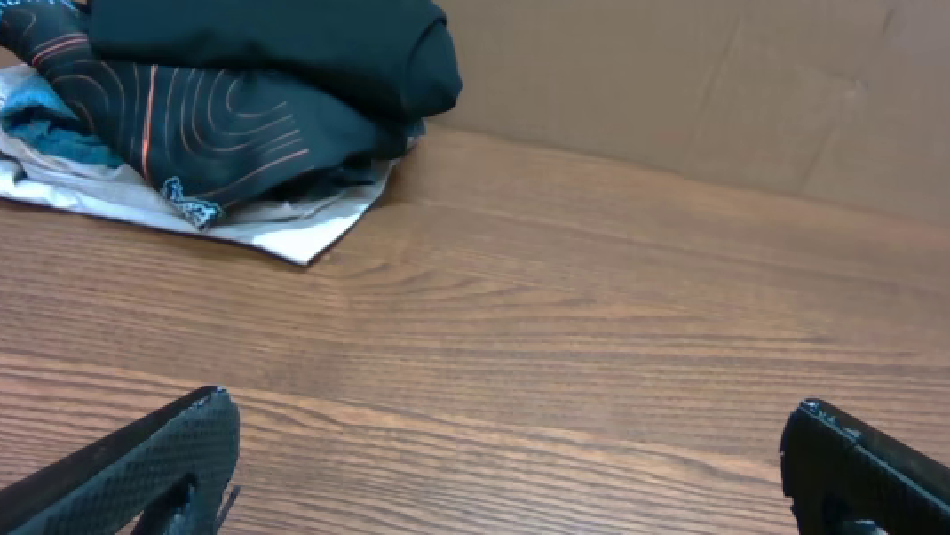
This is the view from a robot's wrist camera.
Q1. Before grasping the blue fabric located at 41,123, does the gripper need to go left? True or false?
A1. true

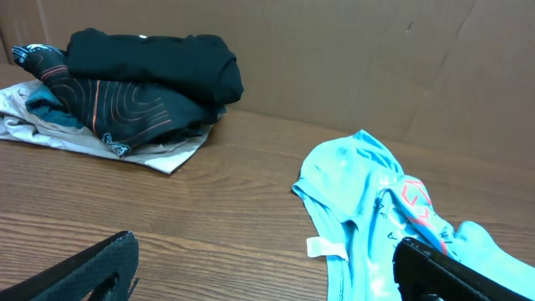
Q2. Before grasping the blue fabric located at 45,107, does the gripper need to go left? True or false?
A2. true

